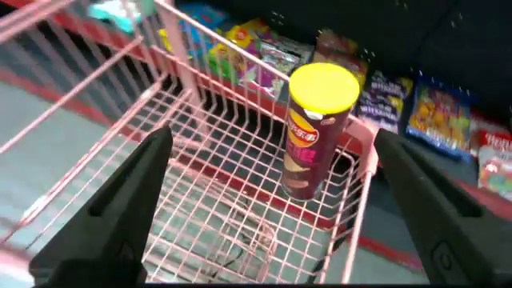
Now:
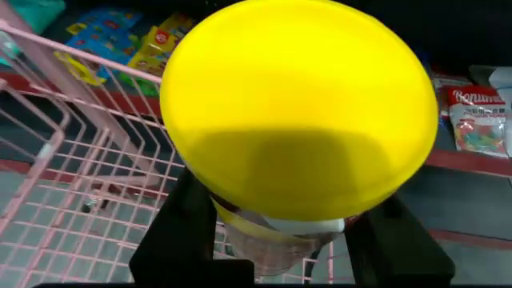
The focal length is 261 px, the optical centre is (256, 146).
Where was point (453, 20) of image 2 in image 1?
[501, 71]
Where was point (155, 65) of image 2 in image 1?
[232, 54]
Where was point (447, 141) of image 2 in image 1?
[471, 176]
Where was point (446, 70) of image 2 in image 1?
[486, 115]
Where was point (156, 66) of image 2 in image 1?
[232, 56]
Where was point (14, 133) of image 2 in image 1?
[100, 88]
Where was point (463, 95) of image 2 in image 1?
[495, 140]
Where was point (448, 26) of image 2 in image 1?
[495, 76]
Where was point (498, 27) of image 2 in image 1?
out of view
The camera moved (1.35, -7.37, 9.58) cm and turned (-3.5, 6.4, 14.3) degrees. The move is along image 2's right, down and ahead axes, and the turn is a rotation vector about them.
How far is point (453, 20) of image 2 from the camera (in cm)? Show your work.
Same point in image 1: (501, 71)
Lens distortion: small
Corrected for the turn = (501, 71) rotated by (3.5, -6.4, -14.3) degrees = (431, 9)
Disparity in x = 431 - 453 = -22 px
Pixels from centre = 431 - 256 = 175 px
Depth = (focal length * move right - pixels from centre * move ahead) / disparity = (261 * 1.35 - 175 * 9.58) / (-22) = (352.35 - 1676.5) / (-22) = -1324.15 / (-22) = 60.2 cm
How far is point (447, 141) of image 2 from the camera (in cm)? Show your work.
Same point in image 1: (471, 176)
Lens distortion: small
Corrected for the turn = (471, 176) rotated by (3.5, -6.4, -14.3) degrees = (425, 112)
Disparity in y = 112 - 141 = -29 px
Pixels from centre = 112 - 146 = -34 px
Depth = (focal length * move down - pixels from centre * move ahead) / disparity = (261 * (-7.37) - (-34) * 9.58) / (-29) = (-1923.57 - (-325.72)) / (-29) = -1597.85 / (-29) = 55.1 cm
